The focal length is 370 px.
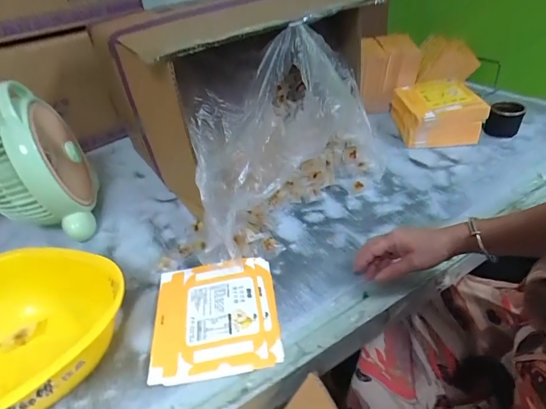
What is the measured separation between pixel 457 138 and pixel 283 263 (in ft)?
1.53

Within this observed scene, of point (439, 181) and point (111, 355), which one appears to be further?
point (439, 181)

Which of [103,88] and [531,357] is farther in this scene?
[103,88]

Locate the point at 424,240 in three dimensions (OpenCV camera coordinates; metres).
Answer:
(0.186, 0.044, 0.451)

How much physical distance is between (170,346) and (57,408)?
13.5 cm

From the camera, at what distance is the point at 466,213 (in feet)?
1.96

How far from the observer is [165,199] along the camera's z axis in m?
0.71

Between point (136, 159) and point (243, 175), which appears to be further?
point (136, 159)

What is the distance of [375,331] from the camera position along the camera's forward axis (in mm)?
474

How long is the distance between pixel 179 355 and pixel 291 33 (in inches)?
18.80

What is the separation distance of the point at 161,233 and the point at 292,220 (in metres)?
0.23

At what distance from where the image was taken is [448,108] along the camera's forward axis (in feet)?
2.40

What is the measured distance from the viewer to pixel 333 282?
0.51 meters

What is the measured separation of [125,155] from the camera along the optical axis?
2.749ft

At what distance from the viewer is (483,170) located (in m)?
0.67

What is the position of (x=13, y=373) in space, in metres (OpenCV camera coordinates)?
(-0.309, 0.201, 0.437)

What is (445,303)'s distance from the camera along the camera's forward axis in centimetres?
54.0

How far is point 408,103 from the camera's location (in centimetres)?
77.2

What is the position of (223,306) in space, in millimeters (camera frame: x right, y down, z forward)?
(-65, 134, 483)

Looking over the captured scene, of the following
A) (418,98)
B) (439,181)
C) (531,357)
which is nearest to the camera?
(531,357)

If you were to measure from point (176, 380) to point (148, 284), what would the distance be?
168mm

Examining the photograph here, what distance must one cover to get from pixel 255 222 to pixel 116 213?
0.29 meters

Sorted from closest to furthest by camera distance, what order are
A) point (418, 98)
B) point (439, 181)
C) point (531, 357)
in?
1. point (531, 357)
2. point (439, 181)
3. point (418, 98)
